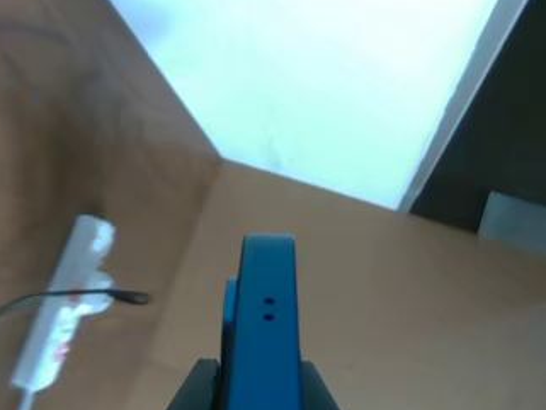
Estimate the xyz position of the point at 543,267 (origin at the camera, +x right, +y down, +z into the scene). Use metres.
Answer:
(0.461, 0.107, 0.951)

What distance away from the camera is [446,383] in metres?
0.937

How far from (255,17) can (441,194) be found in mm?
645

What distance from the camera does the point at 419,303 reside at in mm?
973

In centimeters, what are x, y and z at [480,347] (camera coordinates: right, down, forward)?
(34.9, 24.0, 94.0)

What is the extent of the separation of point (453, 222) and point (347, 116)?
0.456 metres

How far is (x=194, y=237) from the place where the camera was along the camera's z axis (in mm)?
1071

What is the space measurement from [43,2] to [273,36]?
0.205 metres

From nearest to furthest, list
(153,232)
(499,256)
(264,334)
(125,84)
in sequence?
(264,334) < (125,84) < (153,232) < (499,256)

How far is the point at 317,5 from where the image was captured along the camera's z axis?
0.437m

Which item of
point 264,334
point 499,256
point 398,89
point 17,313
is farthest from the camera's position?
point 499,256

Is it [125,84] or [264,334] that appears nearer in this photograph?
[264,334]

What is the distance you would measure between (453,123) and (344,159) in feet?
0.844

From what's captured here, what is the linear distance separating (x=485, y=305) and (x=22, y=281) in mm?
736

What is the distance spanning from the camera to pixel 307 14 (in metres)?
0.454

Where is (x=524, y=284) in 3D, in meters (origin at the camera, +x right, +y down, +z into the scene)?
(0.428, 0.136, 0.950)

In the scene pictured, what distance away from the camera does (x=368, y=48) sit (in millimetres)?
475

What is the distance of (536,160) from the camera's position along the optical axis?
104.5 centimetres

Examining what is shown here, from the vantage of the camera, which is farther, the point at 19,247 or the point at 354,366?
the point at 354,366

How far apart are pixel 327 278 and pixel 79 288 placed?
50.7cm

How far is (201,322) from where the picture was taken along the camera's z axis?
3.395ft

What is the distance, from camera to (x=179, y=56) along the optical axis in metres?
0.654

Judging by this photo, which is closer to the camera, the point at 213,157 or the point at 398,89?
the point at 398,89
